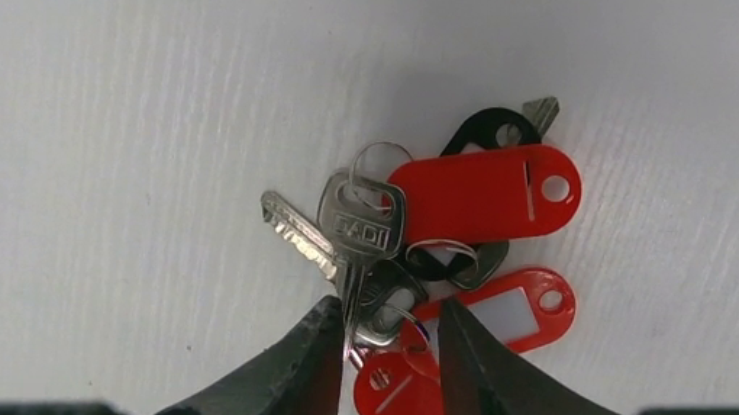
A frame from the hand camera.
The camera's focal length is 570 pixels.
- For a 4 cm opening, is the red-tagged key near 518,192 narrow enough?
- Yes
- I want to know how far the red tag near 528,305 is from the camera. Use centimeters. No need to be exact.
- Approx. 15 cm
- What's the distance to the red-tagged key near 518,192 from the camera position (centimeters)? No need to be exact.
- Approx. 14 cm
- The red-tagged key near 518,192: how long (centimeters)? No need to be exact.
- Approx. 4 cm
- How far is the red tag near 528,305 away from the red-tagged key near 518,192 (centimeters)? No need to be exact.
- Approx. 3 cm
